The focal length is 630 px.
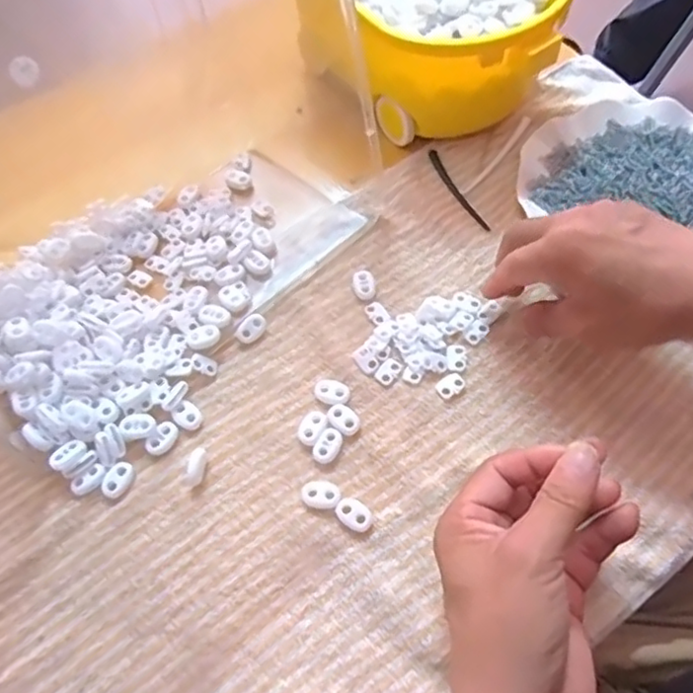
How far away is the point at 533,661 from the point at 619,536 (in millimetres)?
87

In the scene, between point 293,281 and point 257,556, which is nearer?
point 257,556

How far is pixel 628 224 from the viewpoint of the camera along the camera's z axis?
344 millimetres

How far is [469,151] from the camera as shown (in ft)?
1.66

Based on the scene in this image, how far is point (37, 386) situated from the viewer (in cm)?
39.5

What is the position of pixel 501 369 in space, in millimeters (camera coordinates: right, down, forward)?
(101, 15, 407)

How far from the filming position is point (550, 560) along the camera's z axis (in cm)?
26.9

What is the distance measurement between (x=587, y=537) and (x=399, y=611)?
107mm

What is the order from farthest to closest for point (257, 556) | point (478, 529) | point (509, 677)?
1. point (257, 556)
2. point (478, 529)
3. point (509, 677)

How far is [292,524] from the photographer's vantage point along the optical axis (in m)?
0.37

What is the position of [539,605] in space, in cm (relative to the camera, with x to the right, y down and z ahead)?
(8.0, 10.7, 26.0)

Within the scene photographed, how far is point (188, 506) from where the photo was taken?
0.38m

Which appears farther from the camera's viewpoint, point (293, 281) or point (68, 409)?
point (293, 281)

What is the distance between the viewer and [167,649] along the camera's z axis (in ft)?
1.11

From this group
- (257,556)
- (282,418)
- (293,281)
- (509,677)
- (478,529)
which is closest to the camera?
(509,677)

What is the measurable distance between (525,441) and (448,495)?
0.194 feet

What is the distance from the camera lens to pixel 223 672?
13.11 inches

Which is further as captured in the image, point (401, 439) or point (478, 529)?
point (401, 439)

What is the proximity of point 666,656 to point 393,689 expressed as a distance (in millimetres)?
153

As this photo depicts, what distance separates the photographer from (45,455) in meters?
0.38

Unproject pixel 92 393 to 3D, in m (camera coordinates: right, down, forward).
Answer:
(-0.161, 0.030, 0.398)

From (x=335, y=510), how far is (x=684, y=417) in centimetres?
21.9

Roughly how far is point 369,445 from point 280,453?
5.6cm
